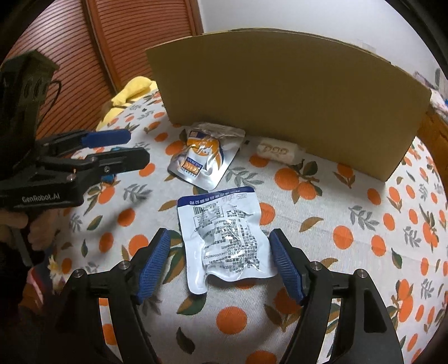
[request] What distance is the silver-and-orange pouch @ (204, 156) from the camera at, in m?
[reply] 0.163 m
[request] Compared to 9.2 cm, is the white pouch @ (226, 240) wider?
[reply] nope
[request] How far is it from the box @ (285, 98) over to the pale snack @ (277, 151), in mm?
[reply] 52 mm
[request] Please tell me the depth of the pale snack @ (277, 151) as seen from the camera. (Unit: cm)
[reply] 15.8 cm
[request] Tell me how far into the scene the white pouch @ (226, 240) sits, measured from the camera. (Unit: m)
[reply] 0.112 m
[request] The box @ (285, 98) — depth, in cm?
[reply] 13.2 cm
